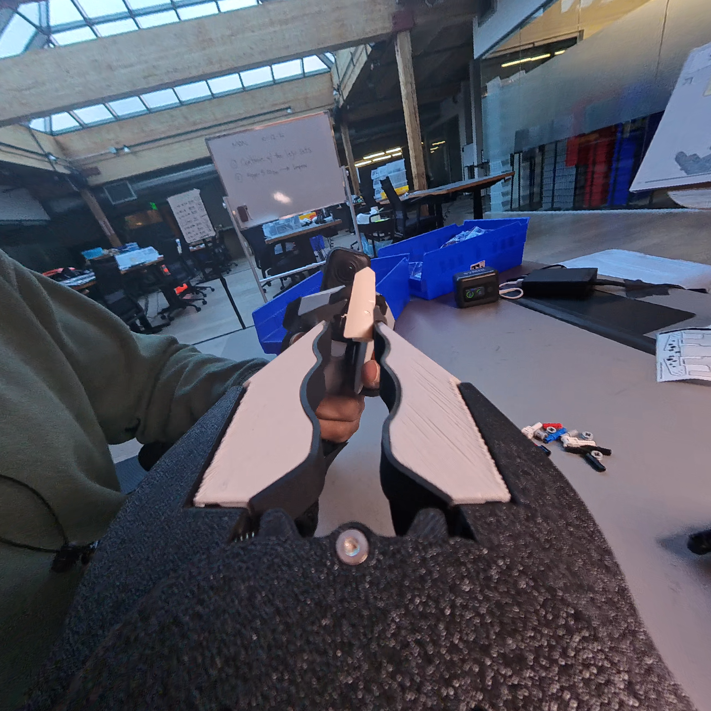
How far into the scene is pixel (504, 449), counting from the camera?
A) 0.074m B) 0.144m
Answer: A
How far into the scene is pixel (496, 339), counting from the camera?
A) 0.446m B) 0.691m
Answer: A
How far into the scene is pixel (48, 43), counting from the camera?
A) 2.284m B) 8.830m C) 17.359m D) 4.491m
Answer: D
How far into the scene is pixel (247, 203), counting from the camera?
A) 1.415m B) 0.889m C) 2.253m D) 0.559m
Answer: C
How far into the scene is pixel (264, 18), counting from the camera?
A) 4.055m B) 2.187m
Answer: A
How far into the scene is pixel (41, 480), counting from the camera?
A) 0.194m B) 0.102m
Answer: A
